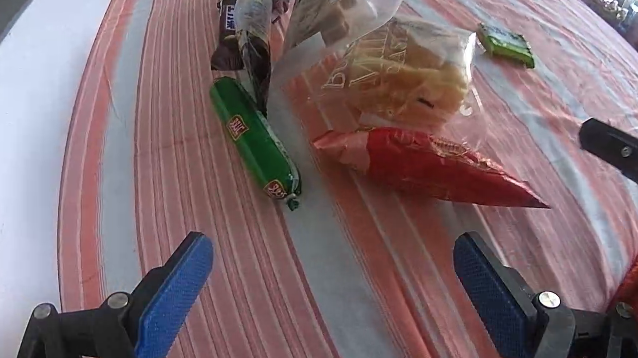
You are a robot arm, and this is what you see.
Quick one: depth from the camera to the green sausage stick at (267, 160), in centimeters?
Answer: 15.4 cm.
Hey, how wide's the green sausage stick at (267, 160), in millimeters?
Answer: 21 mm.
